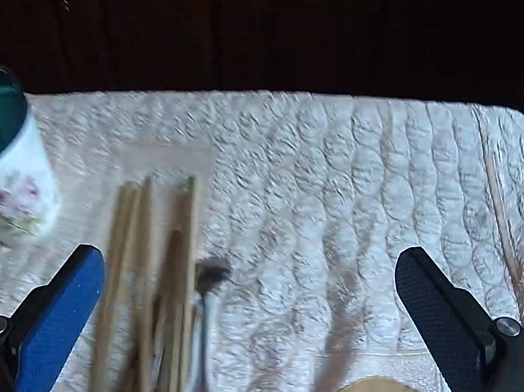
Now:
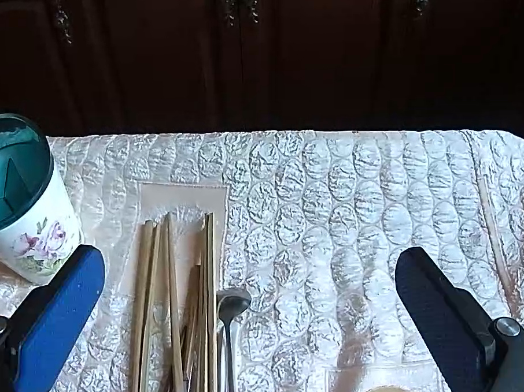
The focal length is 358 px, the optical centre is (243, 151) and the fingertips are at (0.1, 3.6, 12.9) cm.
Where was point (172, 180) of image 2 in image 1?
[156, 140]
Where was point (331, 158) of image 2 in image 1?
[327, 122]
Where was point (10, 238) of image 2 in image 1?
out of view
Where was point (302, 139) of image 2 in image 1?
[297, 101]
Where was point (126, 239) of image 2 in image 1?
[106, 202]
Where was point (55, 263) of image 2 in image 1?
[28, 223]
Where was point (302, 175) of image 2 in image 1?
[295, 138]
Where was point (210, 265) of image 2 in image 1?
[191, 231]
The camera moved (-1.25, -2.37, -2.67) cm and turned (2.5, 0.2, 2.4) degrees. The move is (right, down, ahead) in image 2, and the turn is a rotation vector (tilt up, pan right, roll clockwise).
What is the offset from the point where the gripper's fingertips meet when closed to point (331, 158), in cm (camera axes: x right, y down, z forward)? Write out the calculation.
In image 1: (327, 122)
Lens distortion: small
With the camera's turn undone = (327, 122) rotated by (-2.5, -0.2, -2.4) degrees = (324, 134)
Shift in y = 134 − 158 = -24 px
Pixels from centre = 134 − 151 = -17 px
Depth = (focal length × move down − pixels from centre × move ahead) / shift = (358 × (-2.37) − (-17) × (-2.67)) / (-24) = (-848.46 − 45.39) / (-24) = -893.85 / (-24) = 37.2 cm
Right of the camera ≈ 9.3 cm
Down from the camera ≈ 0.8 cm
From the fingertips = (right, down, depth) − fingertips = (9.3, 0.8, 37.2) − (0.1, 3.6, 12.9) = (9.2, -2.8, 24.3) cm
Would closing now pinch that exact spot? no
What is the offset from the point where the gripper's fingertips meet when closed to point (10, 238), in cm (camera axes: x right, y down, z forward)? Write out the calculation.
In image 1: out of view, so can't triangulate
Depth by eye ≈ 24.7 cm
Right of the camera ≈ -19.5 cm
Down from the camera ≈ 7.3 cm
From the fingertips = (right, down, depth) − fingertips = (-19.5, 7.3, 24.7) − (0.1, 3.6, 12.9) = (-19.6, 3.7, 11.8) cm
Would closing now pinch that exact spot? no
